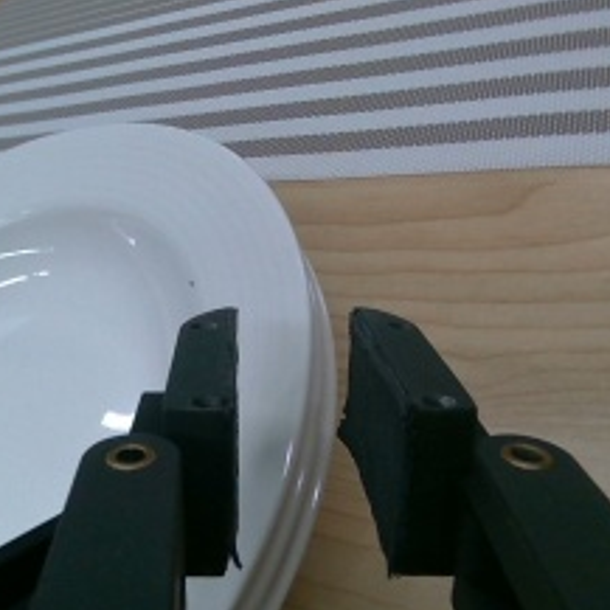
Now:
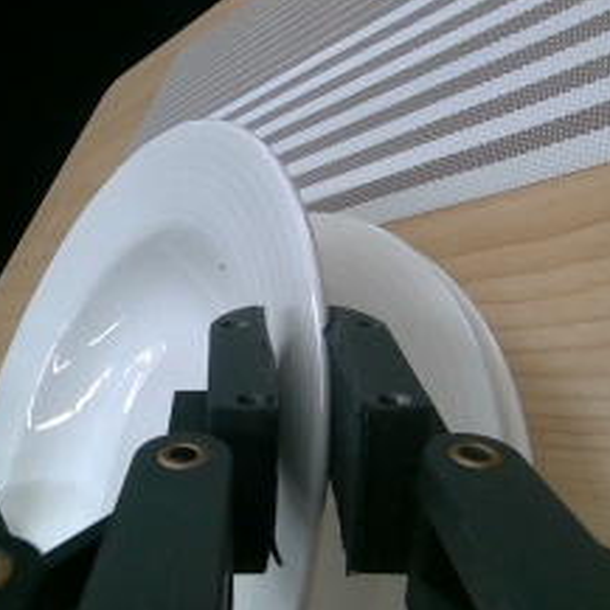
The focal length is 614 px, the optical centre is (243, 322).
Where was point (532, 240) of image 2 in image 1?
[352, 225]
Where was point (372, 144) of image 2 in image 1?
[227, 109]
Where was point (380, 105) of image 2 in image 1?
[240, 75]
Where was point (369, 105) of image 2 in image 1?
[230, 72]
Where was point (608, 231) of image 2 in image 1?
[411, 230]
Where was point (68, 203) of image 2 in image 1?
out of view
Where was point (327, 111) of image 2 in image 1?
[188, 66]
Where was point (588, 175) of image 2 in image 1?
[405, 181]
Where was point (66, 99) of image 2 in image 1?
out of view
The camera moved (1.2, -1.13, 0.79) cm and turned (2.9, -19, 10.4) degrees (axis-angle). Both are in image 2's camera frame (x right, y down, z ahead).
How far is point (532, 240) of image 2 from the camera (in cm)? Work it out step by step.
Match in image 1: (352, 225)
Lens distortion: small
Without the rotation = (352, 225) rotated by (-2.9, 19, -10.4) degrees = (561, 207)
Shift in y = 207 - 240 = -33 px
Pixels from centre = 207 - 322 = -115 px
Depth = (focal length · move down - pixels from centre · move ahead) / shift = (614 · (-1.13) - (-115) · 0.79) / (-33) = (-693.82 - (-90.85)) / (-33) = -602.97 / (-33) = 18.3 cm
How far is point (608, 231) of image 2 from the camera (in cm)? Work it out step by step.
Match in image 1: (411, 230)
Lens distortion: small
Without the rotation = (411, 230) rotated by (-2.9, 19, -10.4) degrees = (637, 196)
Shift in y = 196 - 231 = -35 px
Pixels from centre = 196 - 322 = -126 px
Depth = (focal length · move down - pixels from centre · move ahead) / shift = (614 · (-1.13) - (-126) · 0.79) / (-35) = (-693.82 - (-99.54)) / (-35) = -594.28 / (-35) = 17.0 cm
